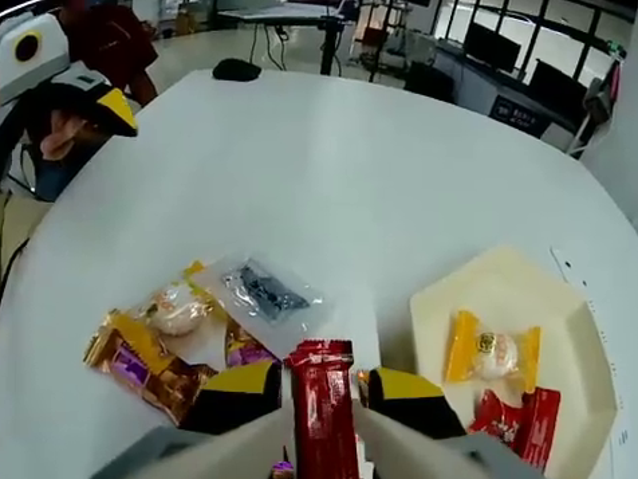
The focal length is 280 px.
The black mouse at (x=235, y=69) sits 43.8 cm from the camera.
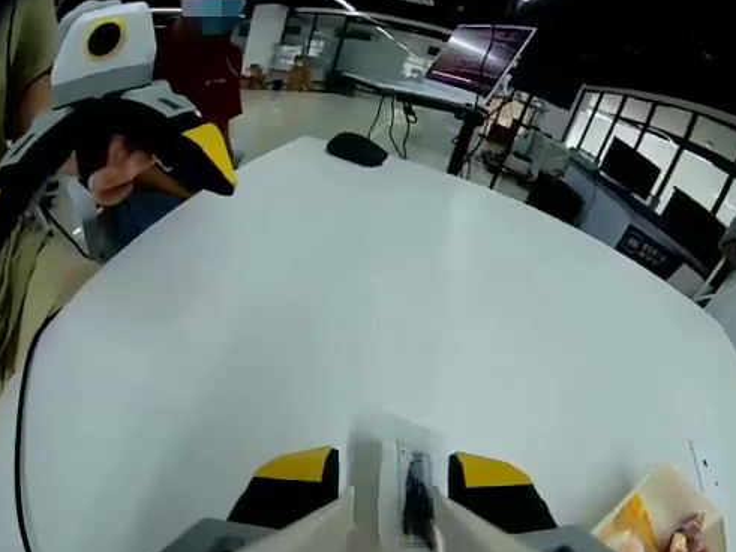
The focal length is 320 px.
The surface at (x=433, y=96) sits 54.9 cm from the camera.
